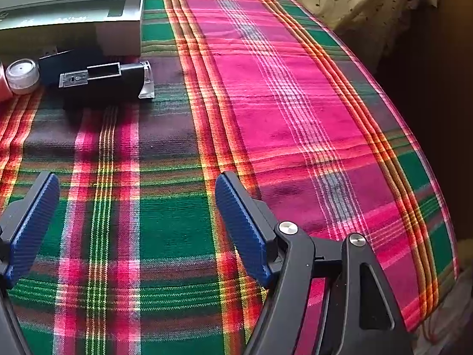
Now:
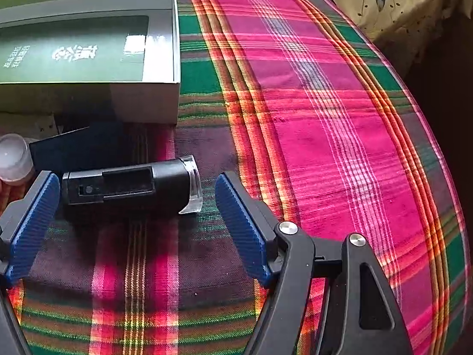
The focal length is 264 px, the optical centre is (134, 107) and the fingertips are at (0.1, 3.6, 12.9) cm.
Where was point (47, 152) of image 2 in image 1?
[50, 66]
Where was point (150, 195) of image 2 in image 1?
[118, 77]
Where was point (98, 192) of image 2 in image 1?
[84, 79]
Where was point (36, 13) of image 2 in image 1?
out of view
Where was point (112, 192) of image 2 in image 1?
[93, 77]
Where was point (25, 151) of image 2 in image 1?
[34, 66]
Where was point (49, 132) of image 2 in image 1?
[52, 53]
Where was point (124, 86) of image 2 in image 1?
[103, 25]
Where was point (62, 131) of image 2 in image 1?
[61, 52]
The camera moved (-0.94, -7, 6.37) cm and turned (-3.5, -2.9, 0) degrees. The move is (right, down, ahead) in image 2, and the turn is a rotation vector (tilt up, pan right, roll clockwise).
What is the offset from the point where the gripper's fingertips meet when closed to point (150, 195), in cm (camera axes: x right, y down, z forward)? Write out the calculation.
In image 1: (118, 77)
Lens distortion: small
With the camera's turn undone = (118, 77) rotated by (3.5, 2.9, 0) degrees = (131, 61)
Shift in y = 61 - 195 = -134 px
Pixels from centre = 61 - 107 = -46 px
Depth = (focal length · move down - pixels from centre · move ahead) / shift = (264 · (-7) - (-46) · 6.37) / (-134) = (-1848 - (-293.02)) / (-134) = -1554.98 / (-134) = 11.6 cm
Right of the camera = (x - centre x) · depth / focal length = (150 - 134) · 11.6 / 264 = 0.7 cm
Down from the camera = (y - centre y) · depth / focal length = (195 - 107) · 11.6 / 264 = 3.9 cm
Offset = (right, down, depth) - fingertips = (0.7, 3.9, 11.6) - (0.1, 3.6, 12.9) = (0.6, 0.3, -1.3) cm
Between the fingers? yes
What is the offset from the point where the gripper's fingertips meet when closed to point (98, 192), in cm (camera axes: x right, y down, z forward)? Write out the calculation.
In image 1: (84, 79)
Lens distortion: small
With the camera's turn undone = (84, 79) rotated by (3.5, 2.9, 0) degrees = (97, 63)
Shift in y = 63 - 192 = -129 px
Pixels from centre = 63 - 107 = -44 px
Depth = (focal length · move down - pixels from centre · move ahead) / shift = (264 · (-7) - (-44) · 6.37) / (-129) = (-1848 - (-280.28)) / (-129) = -1567.72 / (-129) = 12.2 cm
Right of the camera ≈ -1.7 cm
Down from the camera ≈ 4.1 cm
Offset = (right, down, depth) - fingertips = (-1.7, 4.1, 12.2) - (0.1, 3.6, 12.9) = (-1.8, 0.5, -0.7) cm
Between the fingers? yes
